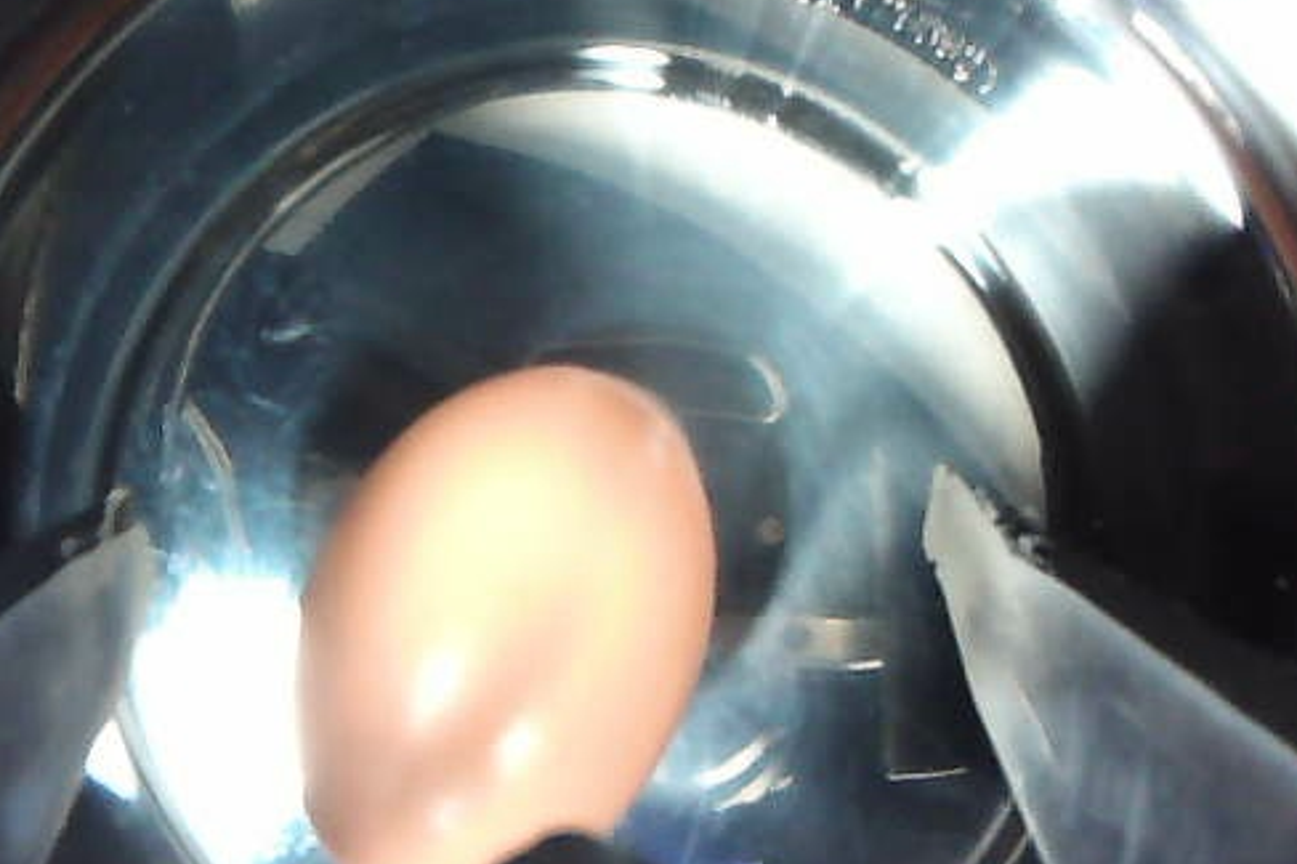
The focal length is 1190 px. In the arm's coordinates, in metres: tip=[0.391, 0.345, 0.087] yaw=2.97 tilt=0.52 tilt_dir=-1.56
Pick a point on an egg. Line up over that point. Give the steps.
Egg: pixel (506, 620)
Where the gripper would land: (549, 525)
Gap right in the picture ≈ -0.002 m
Gap up in the picture ≈ -0.007 m
Picture right, in the arm's axes = (cos(yaw), sin(yaw)) = (cos(2.97), sin(2.97)) = (-0.985, 0.171)
Picture up, in the arm's axes = (-sin(yaw), cos(yaw)) = (-0.171, -0.985)
Move = gap right × picture right + gap up × picture up = -0.002 × (-0.985, 0.171) + (-0.007) × (-0.171, -0.985) = (0.003, 0.007) m
Goal = tip + move = (0.391, 0.345) + (0.003, 0.007) = (0.394, 0.352) m
Distance to move = √(0.003² + 0.007²) = 0.008 m
Lined up already (within 0.02 m)? 0.008 < 0.02, so yes
